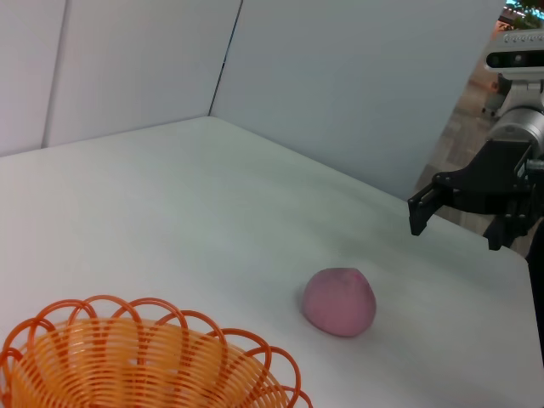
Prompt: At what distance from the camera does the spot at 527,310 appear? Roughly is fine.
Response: about 63cm

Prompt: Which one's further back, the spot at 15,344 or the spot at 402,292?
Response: the spot at 402,292

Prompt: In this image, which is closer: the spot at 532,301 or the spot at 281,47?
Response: the spot at 532,301

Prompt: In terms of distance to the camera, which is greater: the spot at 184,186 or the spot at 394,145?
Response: the spot at 394,145

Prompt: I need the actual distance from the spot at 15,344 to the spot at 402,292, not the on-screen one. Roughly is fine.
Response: about 39cm

